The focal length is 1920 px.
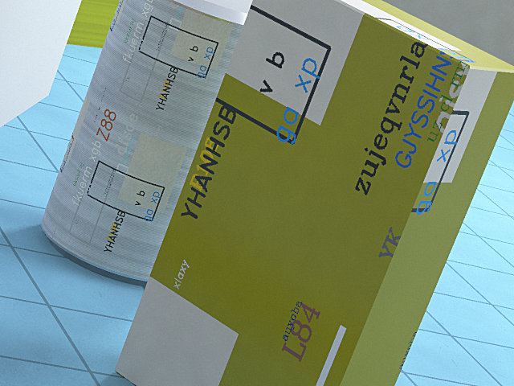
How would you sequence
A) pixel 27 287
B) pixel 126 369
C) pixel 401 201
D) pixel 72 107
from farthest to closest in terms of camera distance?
pixel 72 107
pixel 27 287
pixel 126 369
pixel 401 201

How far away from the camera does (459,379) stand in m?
0.832

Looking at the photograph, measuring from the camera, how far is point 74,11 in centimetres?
100.3

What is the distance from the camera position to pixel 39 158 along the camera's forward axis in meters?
0.911

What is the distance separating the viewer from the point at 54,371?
67.9cm

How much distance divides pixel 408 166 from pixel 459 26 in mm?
3699

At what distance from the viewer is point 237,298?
26.18 inches

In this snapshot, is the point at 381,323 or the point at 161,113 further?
the point at 161,113

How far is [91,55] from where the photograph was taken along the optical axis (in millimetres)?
1144

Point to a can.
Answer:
(140, 132)

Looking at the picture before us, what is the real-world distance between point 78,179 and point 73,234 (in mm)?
22

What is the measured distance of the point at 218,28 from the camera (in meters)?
0.758

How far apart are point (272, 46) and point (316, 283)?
82mm

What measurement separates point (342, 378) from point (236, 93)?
0.345 ft

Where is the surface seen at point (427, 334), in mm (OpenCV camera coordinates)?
(78, 64, 875)

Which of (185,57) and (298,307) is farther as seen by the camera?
(185,57)

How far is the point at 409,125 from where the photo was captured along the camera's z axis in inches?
24.55

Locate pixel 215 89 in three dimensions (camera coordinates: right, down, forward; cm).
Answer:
(-1.6, -4.1, 76.8)
